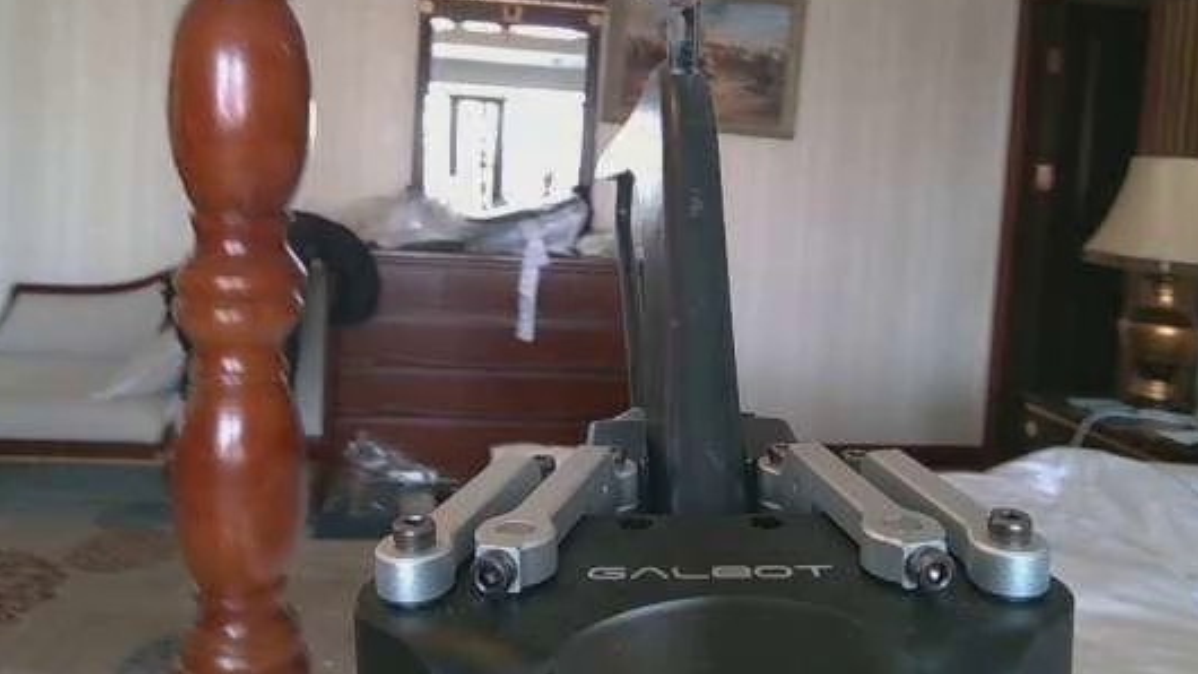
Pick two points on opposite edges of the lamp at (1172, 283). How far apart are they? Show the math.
True size: about 63.1 cm
Edge pixels: (1144, 157), (1191, 369)
Size in pixels = sqrt((1191 - 1144)^2 + (369 - 157)^2) = 217 px
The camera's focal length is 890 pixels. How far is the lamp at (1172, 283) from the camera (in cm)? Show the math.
Distance = focal length * true size / size in pixels = 890 * 63.1 / 217 = 258.8 cm
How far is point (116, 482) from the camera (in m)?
3.097
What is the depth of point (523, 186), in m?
3.570
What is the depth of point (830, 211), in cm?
381.8
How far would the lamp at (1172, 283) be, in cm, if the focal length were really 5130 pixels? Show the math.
Distance = focal length * true size / size in pixels = 5130 * 63.1 / 217 = 1491.7 cm
